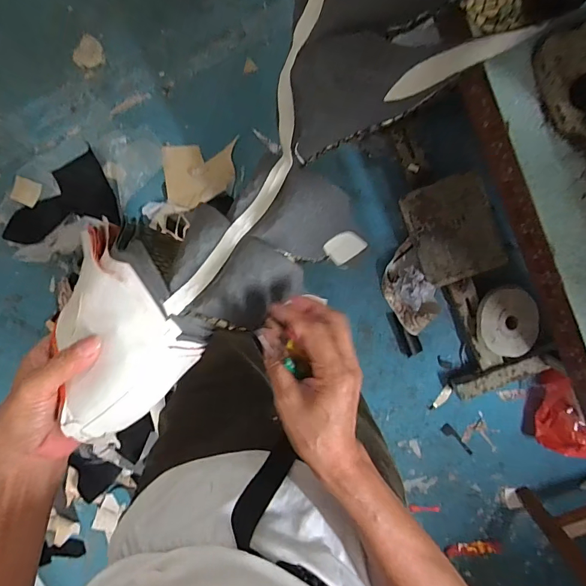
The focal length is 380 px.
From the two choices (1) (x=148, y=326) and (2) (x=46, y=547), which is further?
(2) (x=46, y=547)

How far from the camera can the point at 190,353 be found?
310 mm

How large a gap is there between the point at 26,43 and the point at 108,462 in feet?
3.934

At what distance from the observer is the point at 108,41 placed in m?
1.001

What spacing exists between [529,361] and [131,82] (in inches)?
50.34

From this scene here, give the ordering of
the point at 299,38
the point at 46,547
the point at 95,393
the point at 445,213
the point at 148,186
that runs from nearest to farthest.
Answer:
the point at 95,393, the point at 299,38, the point at 445,213, the point at 148,186, the point at 46,547

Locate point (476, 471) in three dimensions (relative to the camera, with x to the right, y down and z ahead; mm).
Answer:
(538, 524, 1121)

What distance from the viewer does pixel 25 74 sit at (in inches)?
40.61

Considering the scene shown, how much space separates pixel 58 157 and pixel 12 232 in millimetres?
251

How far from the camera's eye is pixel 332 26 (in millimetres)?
264

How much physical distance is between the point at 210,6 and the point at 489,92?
3.008ft

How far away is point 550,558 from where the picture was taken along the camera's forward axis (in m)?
1.189

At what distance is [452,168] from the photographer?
932 mm

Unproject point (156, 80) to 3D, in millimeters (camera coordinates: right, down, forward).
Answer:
(-361, -560, 1005)

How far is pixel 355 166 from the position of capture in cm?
102.0

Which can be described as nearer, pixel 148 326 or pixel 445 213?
pixel 148 326

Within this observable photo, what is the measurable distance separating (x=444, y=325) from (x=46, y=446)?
38.83 inches

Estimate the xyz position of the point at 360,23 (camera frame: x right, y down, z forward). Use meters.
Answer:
(0.045, -0.180, 0.255)

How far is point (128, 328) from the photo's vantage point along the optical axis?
0.890 ft

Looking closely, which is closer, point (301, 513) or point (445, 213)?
point (301, 513)

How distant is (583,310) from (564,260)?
0.049 metres

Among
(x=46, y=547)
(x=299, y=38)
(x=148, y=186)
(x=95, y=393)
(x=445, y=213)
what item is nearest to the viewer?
(x=95, y=393)

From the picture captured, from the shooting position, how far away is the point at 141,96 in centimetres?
101.6
